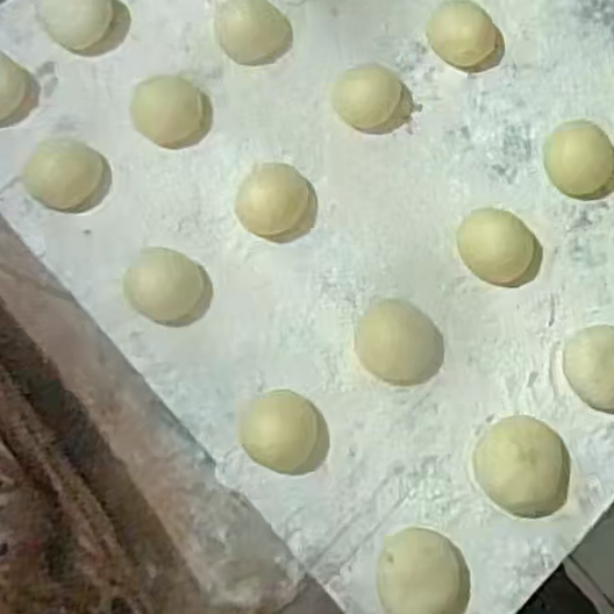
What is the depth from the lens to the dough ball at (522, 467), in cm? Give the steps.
Edges: (521, 415), (522, 518)
True size across the line of sight ≈ 6.6 cm
Apparent size = sqrt((522 - 521)^2 + (518 - 415)^2) = 103 px
Focal length ≈ 790 px
Depth = focal length * true size / apparent size = 790 * 6.6 / 103 = 50.6 cm
